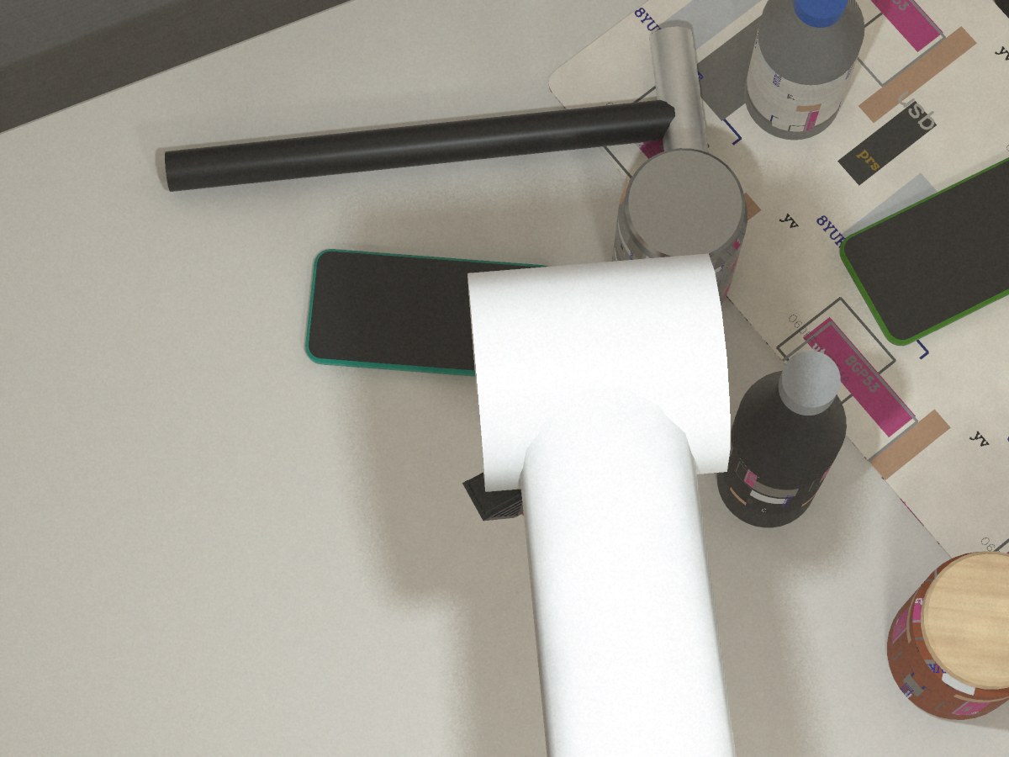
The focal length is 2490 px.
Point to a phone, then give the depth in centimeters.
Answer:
(393, 311), 151.3 centimeters

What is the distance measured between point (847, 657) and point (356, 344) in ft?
1.139

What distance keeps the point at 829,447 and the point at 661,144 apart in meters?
0.284

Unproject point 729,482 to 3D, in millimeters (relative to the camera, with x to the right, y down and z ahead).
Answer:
(130, 60, 1441)

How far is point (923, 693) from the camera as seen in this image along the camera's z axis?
141.1 centimetres

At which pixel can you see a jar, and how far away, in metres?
[683, 212], 1.398 metres

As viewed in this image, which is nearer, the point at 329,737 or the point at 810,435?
the point at 810,435

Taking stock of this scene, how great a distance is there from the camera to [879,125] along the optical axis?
1.548 m

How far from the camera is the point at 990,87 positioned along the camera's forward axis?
1555 mm

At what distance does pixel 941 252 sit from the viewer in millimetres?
1518

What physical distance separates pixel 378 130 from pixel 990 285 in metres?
0.384

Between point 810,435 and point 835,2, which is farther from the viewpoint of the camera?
point 835,2

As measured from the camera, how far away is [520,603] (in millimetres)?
1474

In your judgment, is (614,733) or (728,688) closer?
(614,733)

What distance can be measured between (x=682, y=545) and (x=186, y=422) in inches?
21.96

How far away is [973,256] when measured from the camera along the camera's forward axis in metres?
1.517

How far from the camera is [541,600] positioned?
1.016 m

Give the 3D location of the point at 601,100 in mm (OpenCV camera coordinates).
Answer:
(60, -173, 1553)

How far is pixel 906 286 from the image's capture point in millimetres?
1513
